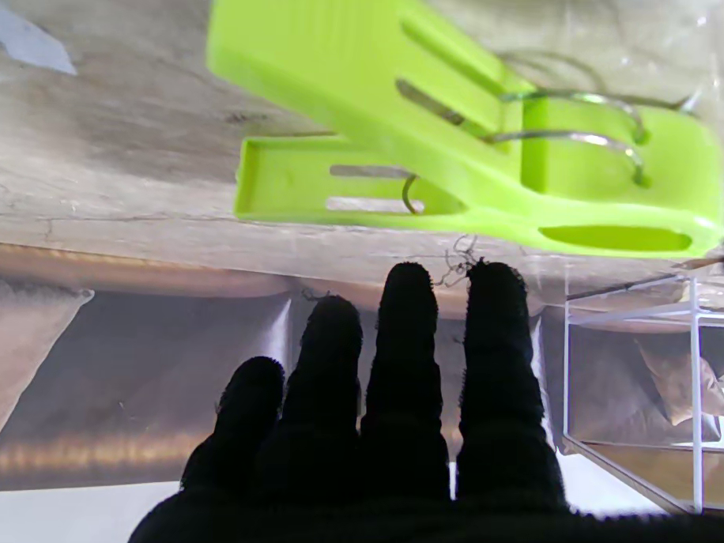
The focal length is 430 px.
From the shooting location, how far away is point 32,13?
0.292ft

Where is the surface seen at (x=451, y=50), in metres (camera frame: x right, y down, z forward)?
(0.018, -0.043, 0.084)

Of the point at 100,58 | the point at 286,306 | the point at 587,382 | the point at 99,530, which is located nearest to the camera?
the point at 100,58

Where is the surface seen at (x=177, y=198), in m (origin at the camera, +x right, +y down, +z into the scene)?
(-0.095, -0.038, 0.223)

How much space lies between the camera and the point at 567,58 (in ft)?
0.300

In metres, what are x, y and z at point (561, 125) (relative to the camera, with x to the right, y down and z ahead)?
(0.046, -0.034, 0.100)

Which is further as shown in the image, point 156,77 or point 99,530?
point 99,530

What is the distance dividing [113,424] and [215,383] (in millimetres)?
99

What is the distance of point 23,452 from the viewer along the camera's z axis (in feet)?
1.262

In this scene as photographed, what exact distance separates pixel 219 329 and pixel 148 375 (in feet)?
0.270

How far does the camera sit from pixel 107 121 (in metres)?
0.137

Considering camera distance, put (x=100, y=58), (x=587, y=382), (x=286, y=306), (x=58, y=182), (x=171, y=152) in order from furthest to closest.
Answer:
1. (x=587, y=382)
2. (x=286, y=306)
3. (x=58, y=182)
4. (x=171, y=152)
5. (x=100, y=58)

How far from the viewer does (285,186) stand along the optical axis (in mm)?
138

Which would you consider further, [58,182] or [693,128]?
[58,182]

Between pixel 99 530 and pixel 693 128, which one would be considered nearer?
pixel 693 128

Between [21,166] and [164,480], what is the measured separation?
13.46 inches

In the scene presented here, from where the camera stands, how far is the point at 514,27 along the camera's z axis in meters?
0.084

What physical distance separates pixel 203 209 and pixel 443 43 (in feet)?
0.626

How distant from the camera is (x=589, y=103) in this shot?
0.103 meters

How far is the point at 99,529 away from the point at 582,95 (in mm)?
491

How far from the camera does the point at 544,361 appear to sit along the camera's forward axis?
0.673m

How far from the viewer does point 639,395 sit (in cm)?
72.9

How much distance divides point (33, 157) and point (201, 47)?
0.126 meters
